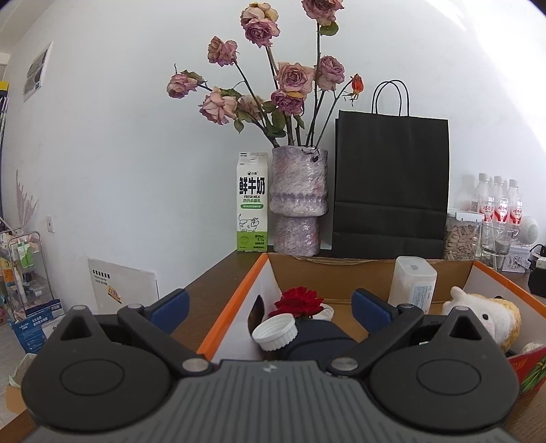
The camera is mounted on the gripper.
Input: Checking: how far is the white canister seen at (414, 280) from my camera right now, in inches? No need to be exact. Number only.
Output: 9
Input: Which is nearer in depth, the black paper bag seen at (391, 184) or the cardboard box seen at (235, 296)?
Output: cardboard box
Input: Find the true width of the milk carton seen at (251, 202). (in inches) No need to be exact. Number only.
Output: 3
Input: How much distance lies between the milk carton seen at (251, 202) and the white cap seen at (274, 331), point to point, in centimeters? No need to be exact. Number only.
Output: 41
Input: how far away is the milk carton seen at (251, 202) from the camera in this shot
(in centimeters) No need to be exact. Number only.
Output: 58
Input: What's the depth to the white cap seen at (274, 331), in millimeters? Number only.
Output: 208
